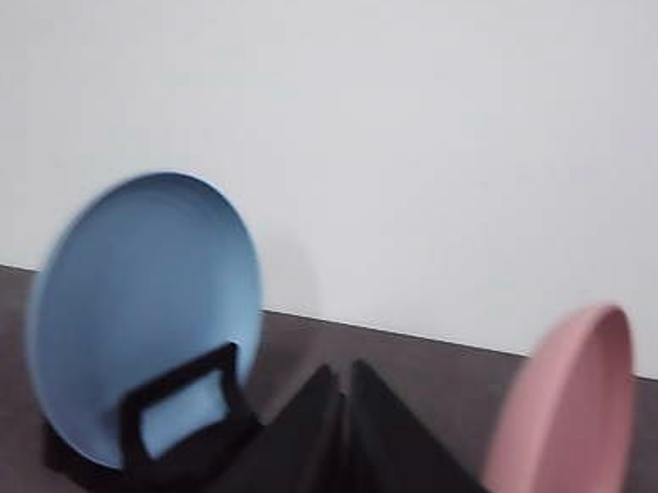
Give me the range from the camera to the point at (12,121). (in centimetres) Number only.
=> 78.7
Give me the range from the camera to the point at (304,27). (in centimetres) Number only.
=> 70.6
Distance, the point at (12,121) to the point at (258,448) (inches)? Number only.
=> 30.5
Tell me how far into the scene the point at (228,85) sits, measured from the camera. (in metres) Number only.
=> 0.736
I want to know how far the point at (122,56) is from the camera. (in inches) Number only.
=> 29.3
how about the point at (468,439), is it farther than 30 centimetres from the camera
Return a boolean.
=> true
